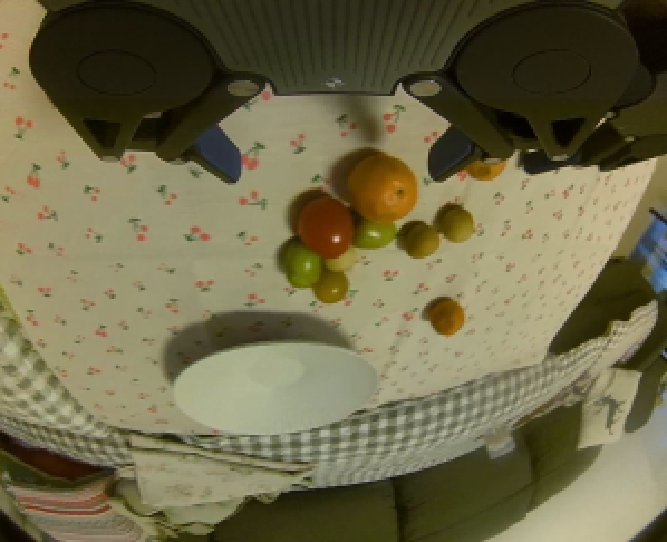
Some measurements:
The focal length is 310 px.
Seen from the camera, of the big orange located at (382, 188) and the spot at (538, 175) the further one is the spot at (538, 175).
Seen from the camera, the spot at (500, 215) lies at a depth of 25.2 cm.
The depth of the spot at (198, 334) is 26.2 cm.
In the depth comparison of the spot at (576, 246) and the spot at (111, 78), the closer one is the spot at (111, 78).
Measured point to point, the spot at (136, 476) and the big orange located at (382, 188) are 61.2 cm apart.
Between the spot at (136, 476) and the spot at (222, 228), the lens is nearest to the spot at (222, 228).
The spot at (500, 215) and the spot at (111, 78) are 28.7 cm apart.
